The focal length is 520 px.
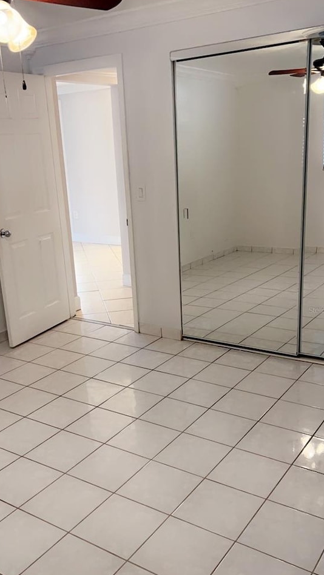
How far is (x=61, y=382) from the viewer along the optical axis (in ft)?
11.5

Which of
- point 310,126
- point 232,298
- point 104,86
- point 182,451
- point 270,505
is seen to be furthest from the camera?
point 104,86

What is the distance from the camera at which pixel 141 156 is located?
3.99m

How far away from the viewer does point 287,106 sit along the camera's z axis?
3529mm

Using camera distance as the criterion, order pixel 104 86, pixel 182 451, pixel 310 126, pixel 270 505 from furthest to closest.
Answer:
1. pixel 104 86
2. pixel 310 126
3. pixel 182 451
4. pixel 270 505

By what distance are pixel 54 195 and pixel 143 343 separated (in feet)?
4.99

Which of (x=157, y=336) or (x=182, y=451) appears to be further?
(x=157, y=336)

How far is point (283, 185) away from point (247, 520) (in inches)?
92.8

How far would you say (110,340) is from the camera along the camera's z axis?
422 cm

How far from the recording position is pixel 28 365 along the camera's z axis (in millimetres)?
3803

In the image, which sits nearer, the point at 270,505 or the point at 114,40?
the point at 270,505

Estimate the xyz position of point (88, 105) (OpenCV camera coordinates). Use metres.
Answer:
(-1.14, -2.84, 8.16)

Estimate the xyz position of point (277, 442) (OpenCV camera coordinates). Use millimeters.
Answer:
(599, 803, 2660)

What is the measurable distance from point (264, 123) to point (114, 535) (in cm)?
285

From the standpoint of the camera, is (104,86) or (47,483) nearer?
(47,483)

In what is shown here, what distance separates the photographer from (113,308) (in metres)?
5.03

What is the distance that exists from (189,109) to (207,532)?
9.54 feet

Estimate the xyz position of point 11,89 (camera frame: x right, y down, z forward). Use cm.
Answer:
(-115, -150, 397)

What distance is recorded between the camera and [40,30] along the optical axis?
4057 mm

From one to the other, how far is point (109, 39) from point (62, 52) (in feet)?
1.61

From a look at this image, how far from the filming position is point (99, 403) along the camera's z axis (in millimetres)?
3166

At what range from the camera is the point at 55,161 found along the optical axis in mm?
4481

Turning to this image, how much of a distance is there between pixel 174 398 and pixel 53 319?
1.76m
